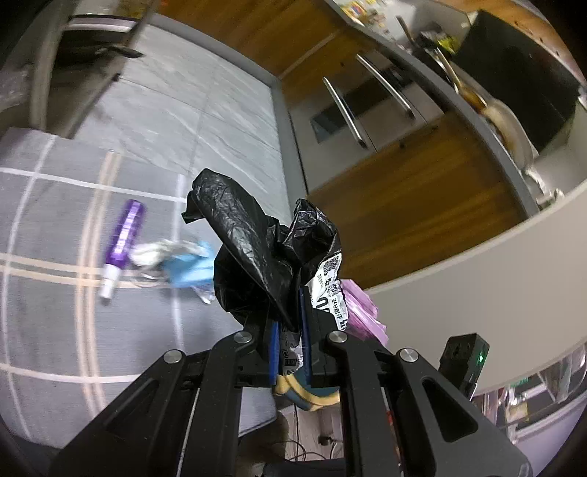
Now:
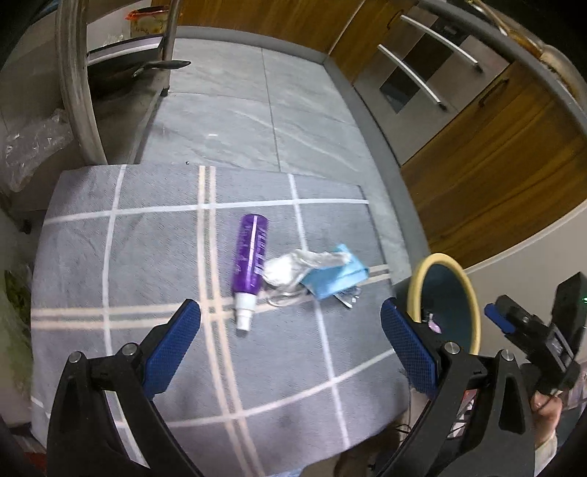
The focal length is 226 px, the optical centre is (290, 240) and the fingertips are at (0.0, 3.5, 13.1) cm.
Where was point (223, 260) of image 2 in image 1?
[105, 236]
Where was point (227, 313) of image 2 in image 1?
[96, 282]
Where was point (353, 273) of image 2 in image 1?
[207, 268]
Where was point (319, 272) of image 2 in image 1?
[178, 261]
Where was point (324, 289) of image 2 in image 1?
[178, 277]
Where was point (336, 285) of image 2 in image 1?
[189, 275]
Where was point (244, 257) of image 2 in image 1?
[119, 235]
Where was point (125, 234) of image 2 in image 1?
[38, 195]
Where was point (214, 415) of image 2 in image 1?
[72, 374]
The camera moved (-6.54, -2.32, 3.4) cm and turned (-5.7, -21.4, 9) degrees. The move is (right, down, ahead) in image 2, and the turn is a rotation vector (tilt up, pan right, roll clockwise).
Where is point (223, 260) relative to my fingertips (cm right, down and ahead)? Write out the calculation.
In image 1: (105, 236)
Lens distortion: too large to triangulate
Depth by eye ≈ 24.9 cm
Right of the camera ≈ -7.6 cm
Down from the camera ≈ 2.2 cm
From the fingertips = (right, down, depth) - fingertips = (-7.6, 2.2, 24.9) - (0.0, 3.5, 13.1) = (-7.6, -1.3, 11.8) cm
Would the fingertips close on that exact spot? no
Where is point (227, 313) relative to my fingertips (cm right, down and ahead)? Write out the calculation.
In image 1: (96, 282)
Lens distortion: too large to triangulate
Depth by eye ≈ 22.8 cm
Right of the camera ≈ -6.8 cm
Down from the camera ≈ 7.8 cm
From the fingertips = (right, down, depth) - fingertips = (-6.8, 7.8, 22.8) - (0.0, 3.5, 13.1) = (-6.8, 4.3, 9.7) cm
Would the fingertips close on that exact spot? no
